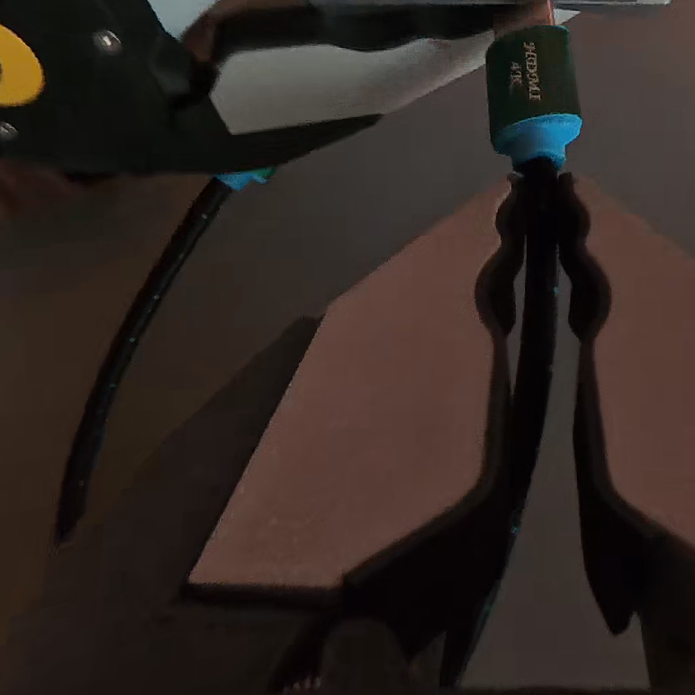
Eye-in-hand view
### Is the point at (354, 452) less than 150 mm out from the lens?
Yep

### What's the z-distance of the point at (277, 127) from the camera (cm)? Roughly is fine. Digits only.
20

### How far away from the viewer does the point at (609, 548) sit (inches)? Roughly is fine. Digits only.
3

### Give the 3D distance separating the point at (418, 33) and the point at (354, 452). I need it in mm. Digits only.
127

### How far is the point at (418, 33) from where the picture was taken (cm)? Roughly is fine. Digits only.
17

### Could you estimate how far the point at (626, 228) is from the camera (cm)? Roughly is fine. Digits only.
11

